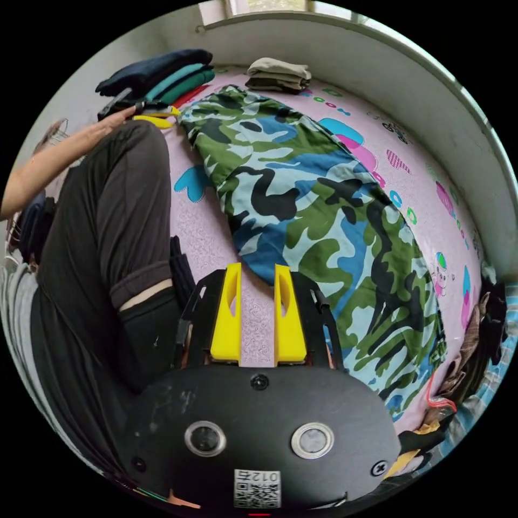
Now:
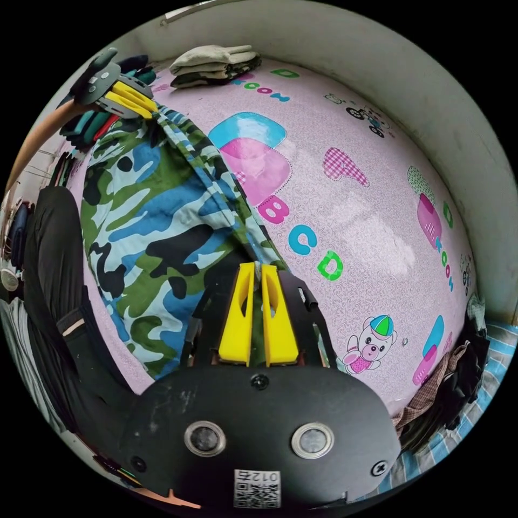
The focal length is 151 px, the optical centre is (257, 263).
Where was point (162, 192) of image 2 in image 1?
[308, 153]
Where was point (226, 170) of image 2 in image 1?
[349, 150]
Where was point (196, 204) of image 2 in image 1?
[349, 165]
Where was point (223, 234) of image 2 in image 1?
[367, 185]
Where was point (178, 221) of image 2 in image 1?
[333, 174]
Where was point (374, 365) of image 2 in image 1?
[443, 288]
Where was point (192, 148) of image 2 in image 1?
[325, 131]
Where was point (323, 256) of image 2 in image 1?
[406, 208]
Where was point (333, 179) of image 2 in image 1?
[396, 168]
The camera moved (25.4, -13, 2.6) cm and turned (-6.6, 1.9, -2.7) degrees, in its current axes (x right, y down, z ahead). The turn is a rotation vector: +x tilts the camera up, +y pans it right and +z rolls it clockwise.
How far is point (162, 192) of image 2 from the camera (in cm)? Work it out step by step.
Same point in image 1: (308, 153)
Lens distortion: too large to triangulate
Estimated depth ≈ 19.5 cm
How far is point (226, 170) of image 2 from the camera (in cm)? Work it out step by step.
Same point in image 1: (349, 150)
Lens distortion: too large to triangulate
Estimated depth ≈ 19.5 cm
